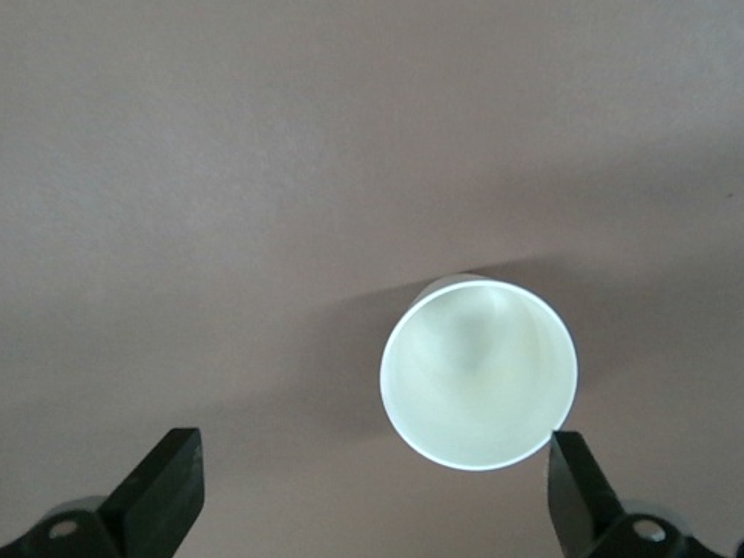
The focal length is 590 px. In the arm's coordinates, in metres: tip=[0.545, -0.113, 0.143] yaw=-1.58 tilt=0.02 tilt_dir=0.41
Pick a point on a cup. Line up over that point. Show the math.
Cup: at (480, 356)
Spot straight below the gripper: (389, 380)
Error right in the picture ≈ 0.044 m
Error up in the picture ≈ -0.010 m (as if seen from straight overhead; perspective puts the point's pixel above the landing spot)
Picture right, in the arm's axes = (cos(yaw), sin(yaw)) = (cos(-1.58), sin(-1.58)) = (-0.009, -1.000)
Picture up, in the arm's axes = (-sin(yaw), cos(yaw)) = (1.000, -0.009)
Move = error right × picture right + error up × picture up = 0.044 × (-0.009, -1.000) + (-0.010) × (1.000, -0.009) = (-0.010, -0.044) m
New position = tip + move = (0.545, -0.113) + (-0.010, -0.044) = (0.535, -0.157) m
Length of the move = √((-0.010)² + (-0.044)²) = 0.045 m
Lined up already (within 0.02 m)? 0.045 ≥ 0.02, so no
